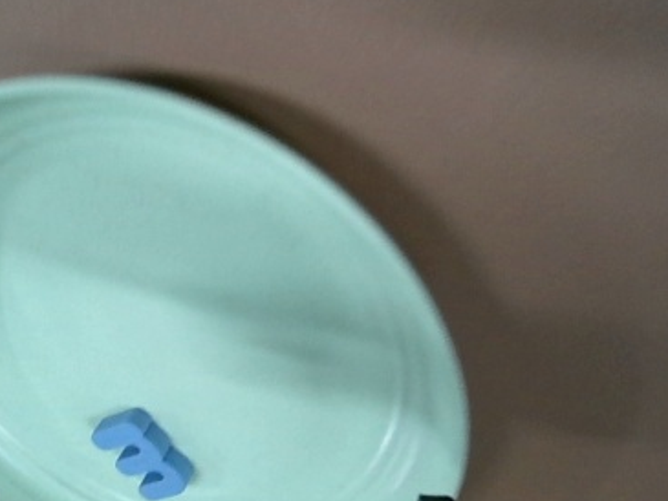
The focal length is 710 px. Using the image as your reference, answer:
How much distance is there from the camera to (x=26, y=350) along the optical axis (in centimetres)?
24.3

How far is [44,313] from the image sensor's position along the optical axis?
0.23 metres

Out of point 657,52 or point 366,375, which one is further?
point 366,375

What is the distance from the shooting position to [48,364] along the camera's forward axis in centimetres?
24.5

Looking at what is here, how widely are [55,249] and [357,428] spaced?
11.2cm

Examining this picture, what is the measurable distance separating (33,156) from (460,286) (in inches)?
5.05

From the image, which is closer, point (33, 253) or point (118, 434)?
point (33, 253)

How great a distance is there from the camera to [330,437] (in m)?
0.23

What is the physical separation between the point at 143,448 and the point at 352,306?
0.326 feet

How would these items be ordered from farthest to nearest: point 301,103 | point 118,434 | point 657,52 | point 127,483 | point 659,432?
point 127,483, point 118,434, point 659,432, point 301,103, point 657,52

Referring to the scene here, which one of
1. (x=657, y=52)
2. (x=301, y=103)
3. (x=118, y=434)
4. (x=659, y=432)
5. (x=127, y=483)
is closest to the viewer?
(x=657, y=52)

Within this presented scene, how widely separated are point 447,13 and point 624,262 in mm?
76

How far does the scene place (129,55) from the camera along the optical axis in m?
0.18

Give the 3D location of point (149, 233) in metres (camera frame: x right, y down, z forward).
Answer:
(-0.056, -0.005, 0.208)

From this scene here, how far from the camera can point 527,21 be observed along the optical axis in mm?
162

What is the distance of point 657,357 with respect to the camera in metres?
0.20

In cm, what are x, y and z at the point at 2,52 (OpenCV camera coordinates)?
(-9.3, -5.6, 19.1)

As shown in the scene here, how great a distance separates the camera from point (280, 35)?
17.4 cm

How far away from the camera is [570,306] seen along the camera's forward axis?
19.4cm

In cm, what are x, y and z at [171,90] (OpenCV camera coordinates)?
(-4.4, -4.3, 18.7)

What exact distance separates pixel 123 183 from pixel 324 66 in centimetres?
6.9

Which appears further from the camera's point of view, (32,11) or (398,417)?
(398,417)

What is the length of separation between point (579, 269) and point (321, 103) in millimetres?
78
